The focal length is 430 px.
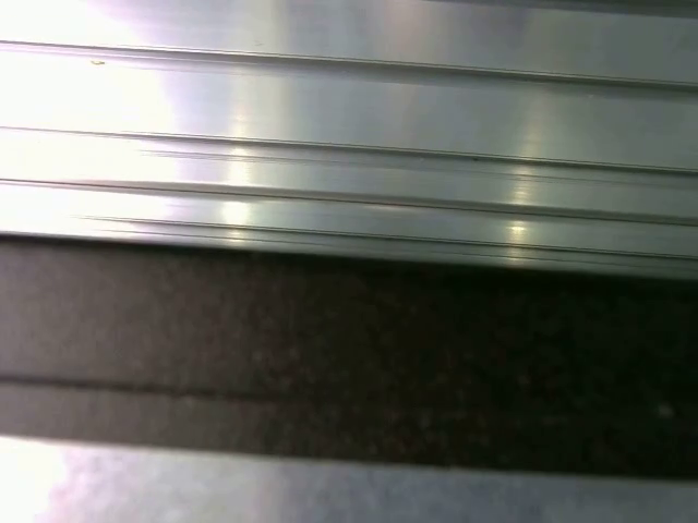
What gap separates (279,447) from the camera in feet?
0.562

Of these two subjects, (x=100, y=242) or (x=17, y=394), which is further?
(x=100, y=242)

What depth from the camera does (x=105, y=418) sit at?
17.8 centimetres

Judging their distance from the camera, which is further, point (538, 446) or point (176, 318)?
point (176, 318)

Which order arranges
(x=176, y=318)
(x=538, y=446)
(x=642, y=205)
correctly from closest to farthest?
(x=538, y=446), (x=176, y=318), (x=642, y=205)

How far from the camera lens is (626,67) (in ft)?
0.650

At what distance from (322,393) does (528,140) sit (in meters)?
0.151

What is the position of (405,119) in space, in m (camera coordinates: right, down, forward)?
(0.027, -0.071, 0.202)

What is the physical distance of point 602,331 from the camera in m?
0.195

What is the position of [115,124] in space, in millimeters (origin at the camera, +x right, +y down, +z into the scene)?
(-110, -69, 204)

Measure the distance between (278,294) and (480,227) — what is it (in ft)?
0.351

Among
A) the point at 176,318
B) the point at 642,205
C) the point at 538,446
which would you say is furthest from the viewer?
the point at 642,205

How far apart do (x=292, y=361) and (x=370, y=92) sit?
128 mm

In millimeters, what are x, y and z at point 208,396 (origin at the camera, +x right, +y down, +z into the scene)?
(-57, 52, 177)

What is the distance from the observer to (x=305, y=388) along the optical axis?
0.590 feet

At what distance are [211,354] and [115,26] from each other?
159 millimetres

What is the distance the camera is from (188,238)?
22.3 centimetres

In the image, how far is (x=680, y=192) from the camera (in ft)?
0.694

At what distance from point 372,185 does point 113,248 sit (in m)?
0.130

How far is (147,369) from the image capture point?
0.182 m

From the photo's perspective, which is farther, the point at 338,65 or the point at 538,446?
the point at 338,65

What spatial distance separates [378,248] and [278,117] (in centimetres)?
8.0

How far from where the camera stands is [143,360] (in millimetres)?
184
